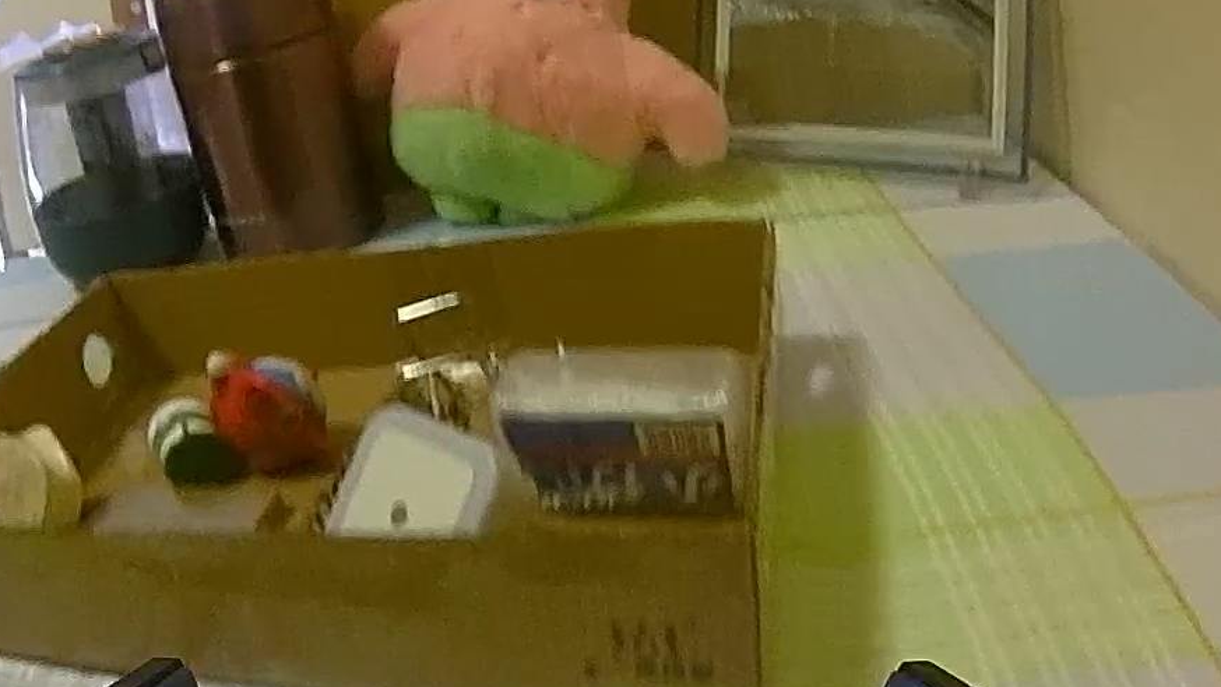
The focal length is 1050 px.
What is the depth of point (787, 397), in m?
0.424
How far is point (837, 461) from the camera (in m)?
0.381
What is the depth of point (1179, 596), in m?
0.286
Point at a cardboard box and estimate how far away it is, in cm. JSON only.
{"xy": [539, 609], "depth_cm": 27.7}
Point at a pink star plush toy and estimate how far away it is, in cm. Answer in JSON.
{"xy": [524, 92], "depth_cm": 55.8}
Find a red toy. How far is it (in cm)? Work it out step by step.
Pixel: (267, 407)
Edge pixels: (260, 359), (279, 474)
Apparent size = √((279 − 260)² + (474 − 359)²) = 117 px
Real size ≈ 4.8 cm
Distance = focal length × real size / apparent size = 1050 × 4.8 / 117 = 43.1 cm
